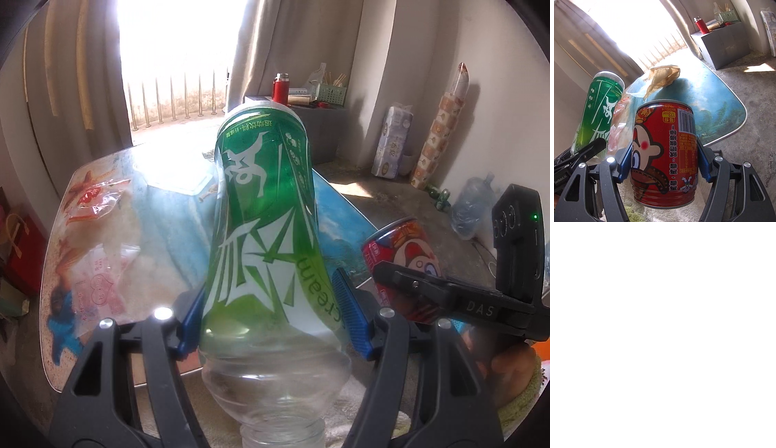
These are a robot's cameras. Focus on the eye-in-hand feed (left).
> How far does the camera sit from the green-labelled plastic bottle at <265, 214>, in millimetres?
93 millimetres
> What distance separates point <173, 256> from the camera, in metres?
0.256 metres
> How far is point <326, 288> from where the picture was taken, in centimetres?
8.4 centimetres
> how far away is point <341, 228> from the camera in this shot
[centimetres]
32.4 centimetres
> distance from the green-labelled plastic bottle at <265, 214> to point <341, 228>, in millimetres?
256 millimetres
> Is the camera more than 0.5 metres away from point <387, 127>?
yes
